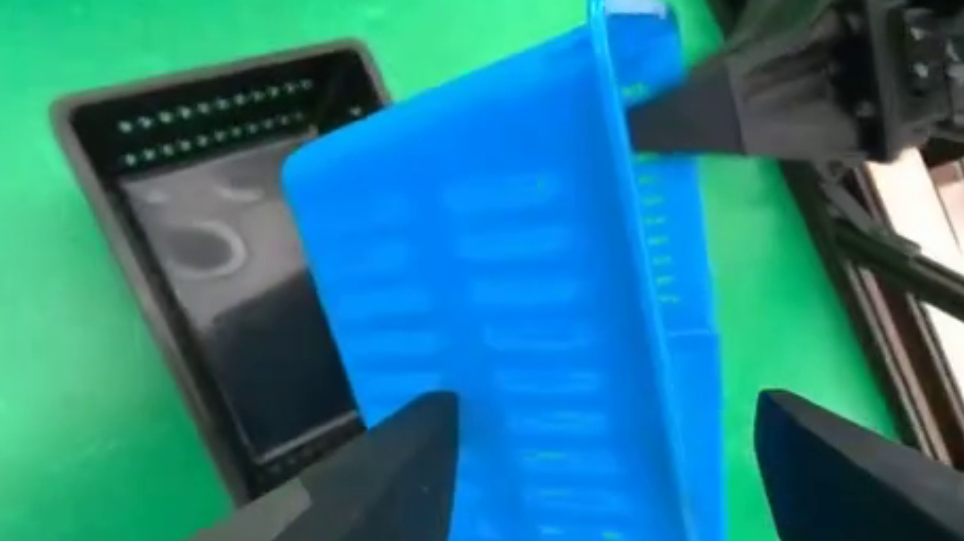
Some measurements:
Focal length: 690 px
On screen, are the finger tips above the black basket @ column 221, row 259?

no

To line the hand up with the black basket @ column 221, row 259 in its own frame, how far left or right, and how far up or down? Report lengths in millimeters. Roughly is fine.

left: 147; down: 25

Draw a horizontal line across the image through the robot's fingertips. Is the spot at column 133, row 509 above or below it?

below

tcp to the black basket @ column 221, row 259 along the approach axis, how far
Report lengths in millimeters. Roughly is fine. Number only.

182

